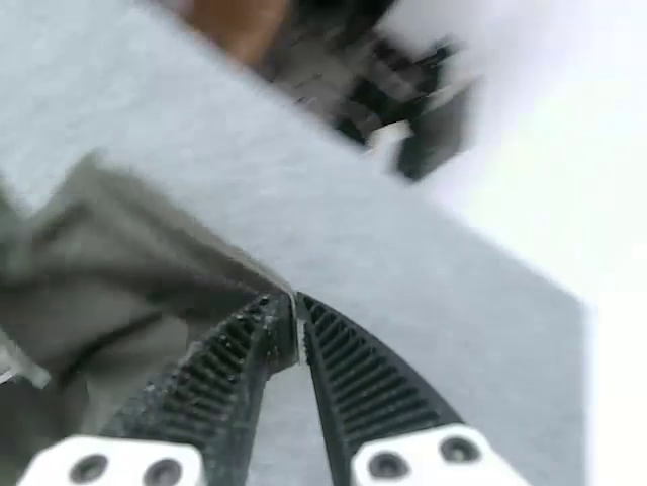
far object the surface at <571, 319> vs the surface at <131, 143>:
surface at <571, 319>
far object the surface at <449, 362> vs the surface at <352, 415>:
surface at <449, 362>
far object the surface at <251, 209> vs the surface at <581, 233>:
surface at <581, 233>
viewer distance to the surface at <226, 151> (m):
0.463
distance from the surface at <251, 209> to the surface at <581, 233> (m):
0.458
point-to-point distance the surface at <226, 151>–the surface at <352, 415> (m):
0.406
